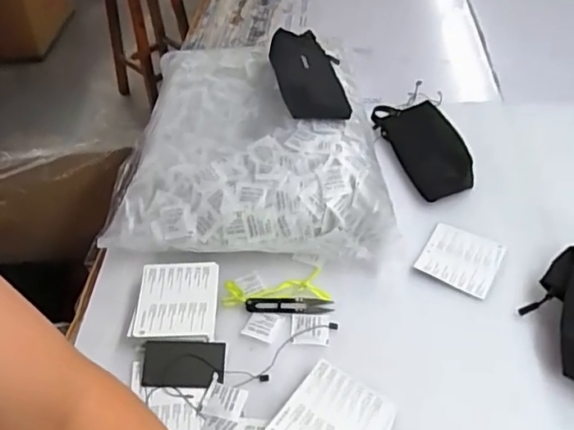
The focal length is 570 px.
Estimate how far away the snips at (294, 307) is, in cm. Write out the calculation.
Opposite edges: (244, 306), (333, 306)
Physical span: about 10.6 cm
Apparent span = 333 - 244 = 89 px
Depth = focal length * physical span / apparent span = 570 * 10.6 / 89 = 67.9 cm
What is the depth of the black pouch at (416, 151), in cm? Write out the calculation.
Opposite edges: (385, 105), (447, 197)
Physical span: about 16.7 cm
Apparent span = sqrt((447 - 385)^2 + (197 - 105)^2) = 111 px
Depth = focal length * physical span / apparent span = 570 * 16.7 / 111 = 85.8 cm
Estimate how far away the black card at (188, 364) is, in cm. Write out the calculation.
Opposite edges: (142, 363), (224, 365)
Physical span: about 9.0 cm
Apparent span = sqrt((224 - 142)^2 + (365 - 363)^2) = 82 px
Depth = focal length * physical span / apparent span = 570 * 9.0 / 82 = 62.6 cm
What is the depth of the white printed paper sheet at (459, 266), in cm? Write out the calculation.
Opposite edges: (425, 243), (495, 276)
Physical span: about 9.9 cm
Apparent span = sqrt((495 - 425)^2 + (276 - 243)^2) = 77 px
Depth = focal length * physical span / apparent span = 570 * 9.9 / 77 = 73.3 cm
